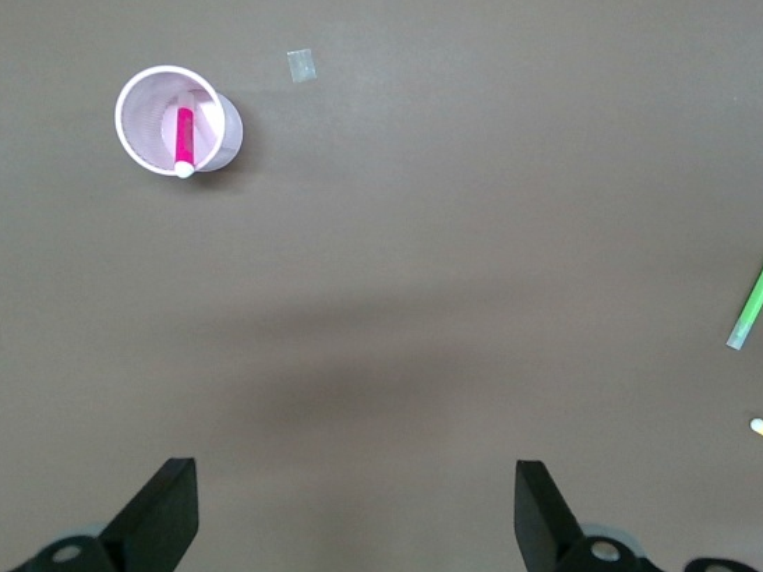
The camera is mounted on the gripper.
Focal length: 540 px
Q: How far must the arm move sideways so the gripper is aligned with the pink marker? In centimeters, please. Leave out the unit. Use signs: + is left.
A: 16.5
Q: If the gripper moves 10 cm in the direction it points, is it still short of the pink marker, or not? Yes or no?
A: yes
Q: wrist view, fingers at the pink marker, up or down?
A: up
